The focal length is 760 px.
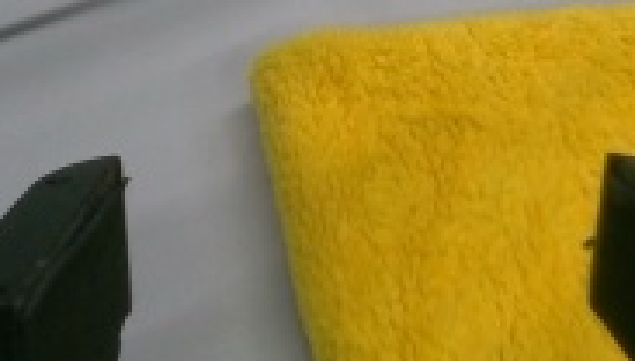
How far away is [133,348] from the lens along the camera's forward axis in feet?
0.47

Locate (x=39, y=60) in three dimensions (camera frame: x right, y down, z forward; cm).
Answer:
(-6.3, -2.7, 16.7)

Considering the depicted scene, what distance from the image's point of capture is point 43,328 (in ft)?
0.23

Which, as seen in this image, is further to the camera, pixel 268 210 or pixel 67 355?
pixel 268 210

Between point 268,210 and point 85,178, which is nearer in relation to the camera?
point 85,178

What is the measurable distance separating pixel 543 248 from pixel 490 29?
2.17 inches

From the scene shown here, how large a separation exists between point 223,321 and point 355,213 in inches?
1.38

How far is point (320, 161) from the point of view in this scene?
16.2cm

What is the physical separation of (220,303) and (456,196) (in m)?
0.06

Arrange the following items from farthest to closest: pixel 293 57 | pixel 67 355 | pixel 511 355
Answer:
pixel 293 57, pixel 511 355, pixel 67 355

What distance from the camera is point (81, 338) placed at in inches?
3.15

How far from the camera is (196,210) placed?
159 millimetres

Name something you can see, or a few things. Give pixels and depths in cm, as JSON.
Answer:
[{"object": "yellow cloth", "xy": [567, 269], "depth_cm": 16.1}]

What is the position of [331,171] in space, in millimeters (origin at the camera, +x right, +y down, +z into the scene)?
(3, -2, 161)

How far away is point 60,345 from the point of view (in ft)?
0.24

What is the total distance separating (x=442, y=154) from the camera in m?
0.17

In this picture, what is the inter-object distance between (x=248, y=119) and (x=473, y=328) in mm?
67

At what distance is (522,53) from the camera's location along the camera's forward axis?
18.2 centimetres
